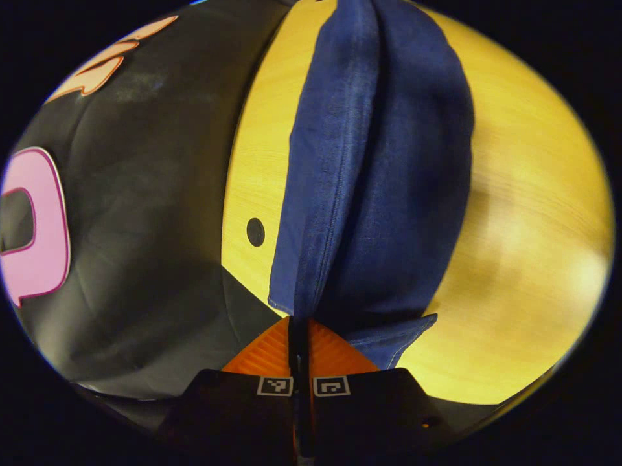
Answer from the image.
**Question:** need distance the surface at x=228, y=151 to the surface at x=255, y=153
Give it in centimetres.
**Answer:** 9.6

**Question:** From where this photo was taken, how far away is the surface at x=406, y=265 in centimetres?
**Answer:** 18.9

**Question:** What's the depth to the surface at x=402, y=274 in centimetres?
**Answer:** 19.2

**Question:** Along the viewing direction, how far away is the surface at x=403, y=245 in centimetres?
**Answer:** 18.7

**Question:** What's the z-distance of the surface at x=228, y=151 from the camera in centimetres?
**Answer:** 39.8

